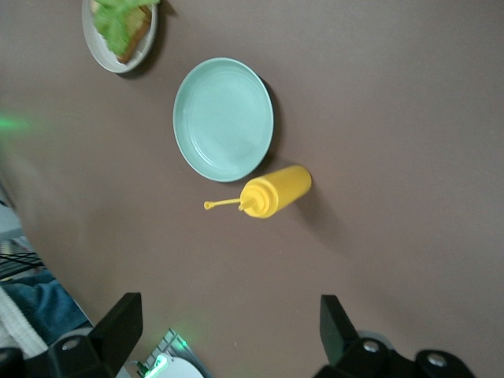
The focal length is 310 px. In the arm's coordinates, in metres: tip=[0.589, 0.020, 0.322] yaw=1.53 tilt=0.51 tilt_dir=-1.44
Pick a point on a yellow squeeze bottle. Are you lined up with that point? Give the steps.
Yellow squeeze bottle: pixel (270, 192)
Going straight down, the gripper lands at: (351, 192)
Error right in the image ≈ -0.068 m
Error up in the image ≈ 0.017 m
Image right, in the arm's axes = (cos(yaw), sin(yaw)) = (cos(1.53), sin(1.53)) = (0.041, 0.999)
Image up, in the arm's axes = (-sin(yaw), cos(yaw)) = (-0.999, 0.041)
Move = error right × image right + error up × image up = -0.068 × (0.041, 0.999) + 0.017 × (-0.999, 0.041) = (-0.020, -0.067) m
New position = tip + move = (0.589, 0.020) + (-0.020, -0.067) = (0.569, -0.047) m
Length of the move = √((-0.020)² + (-0.067)²) = 0.070 m
Lined up (within 0.02 m)? 0.070 ≥ 0.02, so no
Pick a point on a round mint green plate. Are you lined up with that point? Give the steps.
Round mint green plate: pixel (223, 109)
Going straight down, the gripper lands at: (351, 192)
Error right in the image ≈ -0.218 m
Error up in the image ≈ 0.122 m
Image right, in the arm's axes = (cos(yaw), sin(yaw)) = (cos(1.53), sin(1.53)) = (0.041, 0.999)
Image up, in the arm's axes = (-sin(yaw), cos(yaw)) = (-0.999, 0.041)
Move = error right × image right + error up × image up = -0.218 × (0.041, 0.999) + 0.122 × (-0.999, 0.041) = (-0.131, -0.213) m
New position = tip + move = (0.589, 0.020) + (-0.131, -0.213) = (0.458, -0.193) m
Length of the move = √((-0.131)² + (-0.213)²) = 0.250 m
Lined up (within 0.02 m)? 0.250 ≥ 0.02, so no
